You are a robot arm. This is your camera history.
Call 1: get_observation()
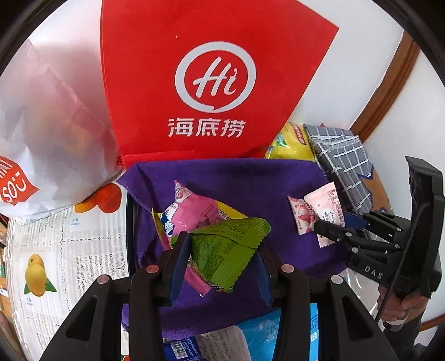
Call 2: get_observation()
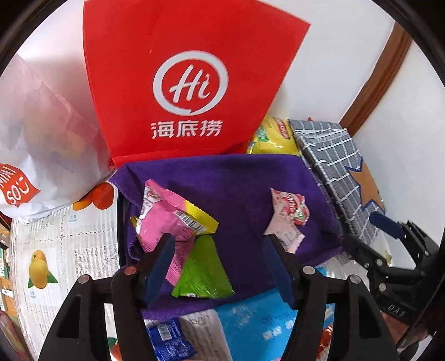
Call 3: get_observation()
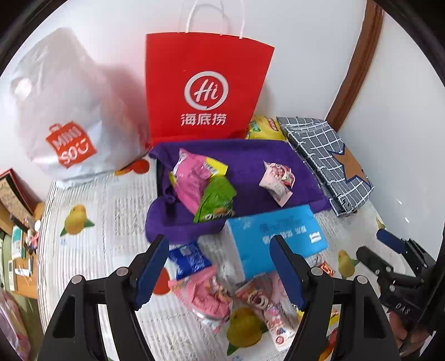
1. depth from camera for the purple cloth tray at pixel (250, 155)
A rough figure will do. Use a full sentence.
Relative to the camera, the purple cloth tray at pixel (250, 155) sits at a depth of 42 centimeters.
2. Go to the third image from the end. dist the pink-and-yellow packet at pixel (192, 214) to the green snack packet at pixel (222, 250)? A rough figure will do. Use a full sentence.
Going straight from the pink-and-yellow packet at pixel (192, 214) to the green snack packet at pixel (222, 250) covers 7 centimeters.
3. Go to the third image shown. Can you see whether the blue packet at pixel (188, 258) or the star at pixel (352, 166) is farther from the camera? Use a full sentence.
Of the blue packet at pixel (188, 258) and the star at pixel (352, 166), the one farther from the camera is the star.
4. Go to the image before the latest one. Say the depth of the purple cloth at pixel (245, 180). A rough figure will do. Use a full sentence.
The depth at the purple cloth at pixel (245, 180) is 29 centimeters.
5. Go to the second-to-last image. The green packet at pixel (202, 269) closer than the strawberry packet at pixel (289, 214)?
Yes.
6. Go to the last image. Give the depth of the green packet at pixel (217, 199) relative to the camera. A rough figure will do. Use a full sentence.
The green packet at pixel (217, 199) is at a depth of 24 centimeters.
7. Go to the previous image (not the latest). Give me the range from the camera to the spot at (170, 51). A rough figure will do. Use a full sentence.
Looking through the camera, the spot at (170, 51) is about 13 centimeters away.
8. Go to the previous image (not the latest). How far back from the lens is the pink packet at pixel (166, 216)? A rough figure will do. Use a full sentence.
The estimated depth of the pink packet at pixel (166, 216) from the camera is 17 centimeters.
